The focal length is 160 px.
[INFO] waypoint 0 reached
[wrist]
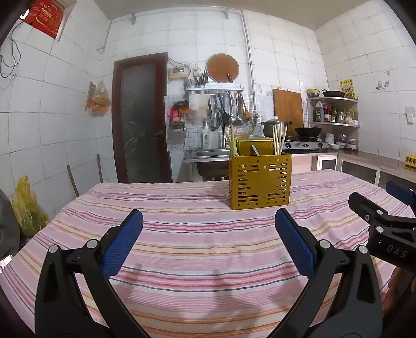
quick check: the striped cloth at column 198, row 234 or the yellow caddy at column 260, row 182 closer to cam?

The striped cloth.

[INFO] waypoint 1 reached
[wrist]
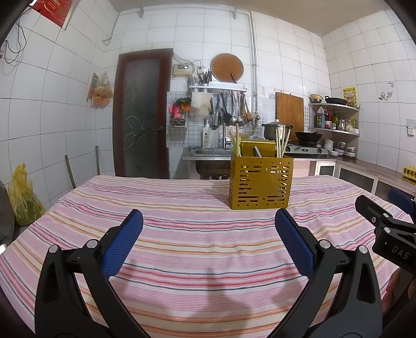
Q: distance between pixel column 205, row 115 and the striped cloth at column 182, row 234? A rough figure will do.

About 1.4 meters.

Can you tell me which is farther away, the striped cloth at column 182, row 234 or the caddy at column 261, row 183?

The caddy.

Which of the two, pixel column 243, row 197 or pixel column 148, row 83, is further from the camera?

Pixel column 148, row 83.

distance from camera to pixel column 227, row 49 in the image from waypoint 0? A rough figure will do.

About 1.5 meters.

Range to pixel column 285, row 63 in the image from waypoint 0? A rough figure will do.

About 1.6 meters.

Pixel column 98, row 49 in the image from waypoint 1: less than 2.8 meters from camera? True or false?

True.

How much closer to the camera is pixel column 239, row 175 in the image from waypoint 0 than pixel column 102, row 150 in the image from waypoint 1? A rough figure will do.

1.2 meters.

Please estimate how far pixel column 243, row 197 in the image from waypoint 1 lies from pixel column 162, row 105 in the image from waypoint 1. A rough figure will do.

About 1.5 meters.

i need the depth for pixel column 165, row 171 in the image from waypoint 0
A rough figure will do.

About 1.7 meters.

